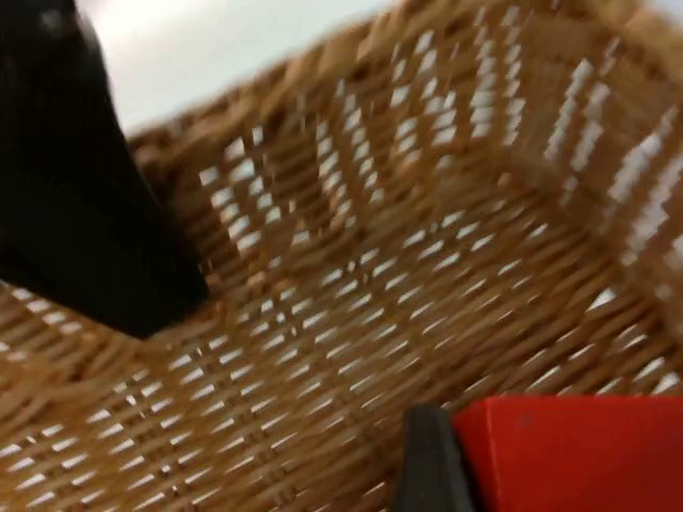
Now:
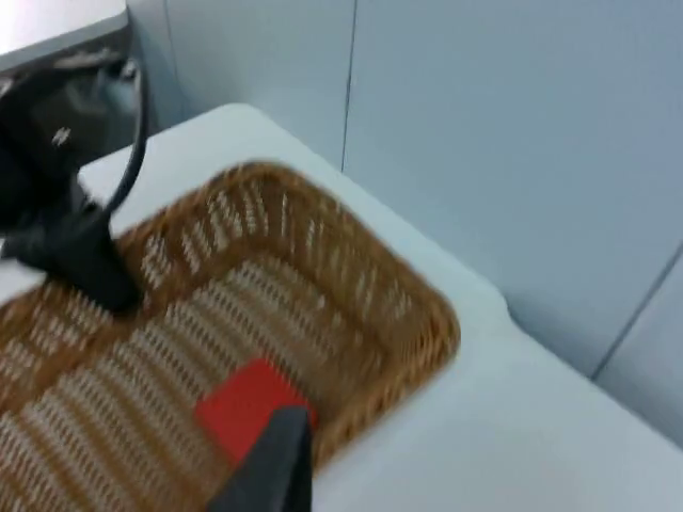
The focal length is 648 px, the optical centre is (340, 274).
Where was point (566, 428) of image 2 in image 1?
out of view
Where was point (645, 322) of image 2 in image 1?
out of view
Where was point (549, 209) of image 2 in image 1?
out of view
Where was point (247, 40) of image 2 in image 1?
out of view
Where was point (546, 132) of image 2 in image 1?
out of view
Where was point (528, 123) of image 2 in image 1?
out of view
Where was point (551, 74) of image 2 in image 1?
out of view
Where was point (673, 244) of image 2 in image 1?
out of view
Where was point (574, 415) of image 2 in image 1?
out of view
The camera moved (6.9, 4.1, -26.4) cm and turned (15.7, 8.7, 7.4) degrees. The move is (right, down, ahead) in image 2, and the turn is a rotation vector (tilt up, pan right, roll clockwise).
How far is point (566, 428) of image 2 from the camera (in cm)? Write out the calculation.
In image 1: out of view, so can't triangulate
Estimated depth ≈ 63.2 cm
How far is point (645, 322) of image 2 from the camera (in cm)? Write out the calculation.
In image 1: out of view, so can't triangulate
Estimated depth ≈ 62.7 cm
